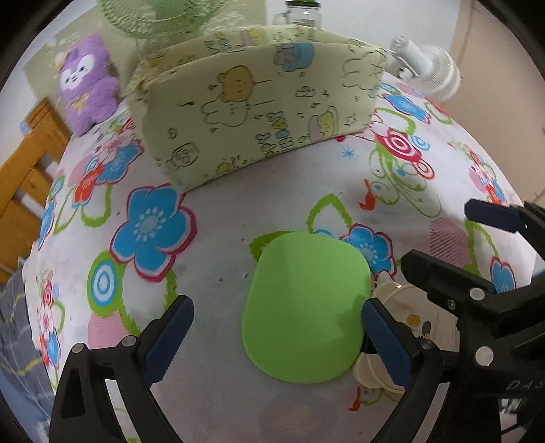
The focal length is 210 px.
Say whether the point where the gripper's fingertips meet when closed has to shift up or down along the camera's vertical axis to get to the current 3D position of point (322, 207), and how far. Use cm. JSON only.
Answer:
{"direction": "up", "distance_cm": 5.8}

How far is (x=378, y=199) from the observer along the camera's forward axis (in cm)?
15.5

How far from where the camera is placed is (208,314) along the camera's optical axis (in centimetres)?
12.3

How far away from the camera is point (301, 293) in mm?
121

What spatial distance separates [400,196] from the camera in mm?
157

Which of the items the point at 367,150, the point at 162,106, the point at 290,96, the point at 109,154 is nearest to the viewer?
the point at 162,106

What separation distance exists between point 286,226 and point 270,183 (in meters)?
0.040

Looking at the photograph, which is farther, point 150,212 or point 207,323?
point 150,212

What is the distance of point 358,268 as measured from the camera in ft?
0.412

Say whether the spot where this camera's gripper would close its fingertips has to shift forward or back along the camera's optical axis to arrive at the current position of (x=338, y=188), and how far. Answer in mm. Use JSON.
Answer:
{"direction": "forward", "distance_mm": 30}

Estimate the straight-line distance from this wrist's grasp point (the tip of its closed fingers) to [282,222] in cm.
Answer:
5.0

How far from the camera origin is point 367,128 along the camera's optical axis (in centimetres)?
19.8

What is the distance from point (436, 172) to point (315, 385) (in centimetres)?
23.3

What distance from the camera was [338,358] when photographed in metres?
0.103

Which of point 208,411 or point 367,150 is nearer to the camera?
point 208,411

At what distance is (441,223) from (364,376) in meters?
0.145

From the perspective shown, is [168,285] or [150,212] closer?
[168,285]

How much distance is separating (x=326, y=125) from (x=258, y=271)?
0.134 metres

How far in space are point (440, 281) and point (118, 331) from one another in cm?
20.6

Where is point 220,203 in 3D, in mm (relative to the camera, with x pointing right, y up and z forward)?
(-42, 27, 157)

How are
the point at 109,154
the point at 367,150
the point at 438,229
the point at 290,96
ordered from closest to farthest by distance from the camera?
the point at 290,96 < the point at 438,229 < the point at 367,150 < the point at 109,154

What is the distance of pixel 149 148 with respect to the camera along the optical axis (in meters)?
0.108

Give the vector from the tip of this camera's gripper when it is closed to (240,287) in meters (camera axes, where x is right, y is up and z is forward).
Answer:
(-0.022, 0.004, 0.000)

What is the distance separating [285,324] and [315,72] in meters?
0.163

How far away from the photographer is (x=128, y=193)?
0.554ft

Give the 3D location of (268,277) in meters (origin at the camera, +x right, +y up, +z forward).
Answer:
(-0.004, -0.024, 0.125)

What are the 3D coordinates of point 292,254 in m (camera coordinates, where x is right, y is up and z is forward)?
(0.011, -0.010, 0.131)
